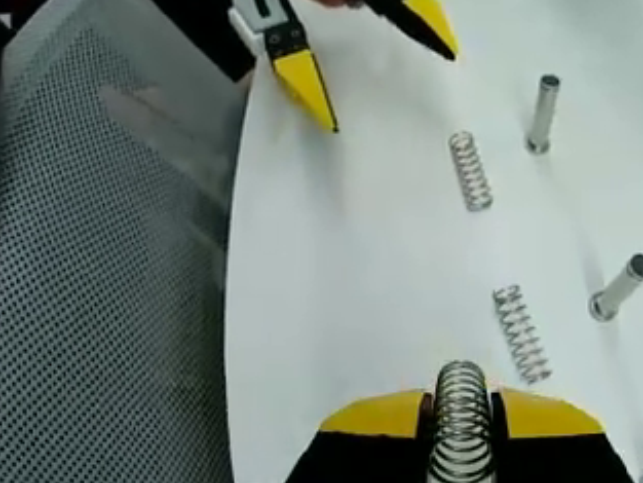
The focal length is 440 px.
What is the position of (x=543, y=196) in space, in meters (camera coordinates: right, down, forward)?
(0.130, -0.026, 0.232)

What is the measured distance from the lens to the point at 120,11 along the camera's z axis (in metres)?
0.25

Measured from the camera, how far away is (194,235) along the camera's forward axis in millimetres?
300

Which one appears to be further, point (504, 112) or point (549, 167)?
point (504, 112)

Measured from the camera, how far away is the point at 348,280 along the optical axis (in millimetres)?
245

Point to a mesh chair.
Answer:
[81, 315]

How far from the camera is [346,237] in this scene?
0.846 feet

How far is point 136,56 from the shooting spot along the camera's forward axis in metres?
0.27

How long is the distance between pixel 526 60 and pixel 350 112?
14.4 cm

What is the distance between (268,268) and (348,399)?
0.307 feet

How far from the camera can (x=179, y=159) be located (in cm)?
30.3

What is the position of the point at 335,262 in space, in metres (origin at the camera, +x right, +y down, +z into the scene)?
(0.008, 0.012, 0.253)

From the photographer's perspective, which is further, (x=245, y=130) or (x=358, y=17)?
(x=358, y=17)

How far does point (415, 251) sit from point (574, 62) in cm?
20.4

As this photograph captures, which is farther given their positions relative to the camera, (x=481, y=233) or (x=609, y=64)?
(x=609, y=64)

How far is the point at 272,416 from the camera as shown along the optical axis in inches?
8.75

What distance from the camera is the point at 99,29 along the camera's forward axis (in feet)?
0.78

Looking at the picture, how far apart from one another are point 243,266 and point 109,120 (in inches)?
5.00
